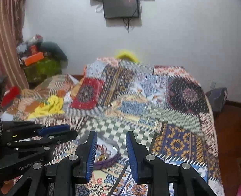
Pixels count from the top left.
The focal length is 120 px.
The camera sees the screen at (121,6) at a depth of 101.3 centimetres.
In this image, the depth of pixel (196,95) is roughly 55.3 centimetres.
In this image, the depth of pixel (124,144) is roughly 29.6 centimetres.
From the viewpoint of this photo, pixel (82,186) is 19.2 centimetres away.
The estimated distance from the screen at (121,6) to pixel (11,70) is 172.6 centimetres.
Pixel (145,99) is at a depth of 51.5 centimetres.
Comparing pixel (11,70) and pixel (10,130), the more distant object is pixel (11,70).
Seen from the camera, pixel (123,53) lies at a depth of 140.2 centimetres.
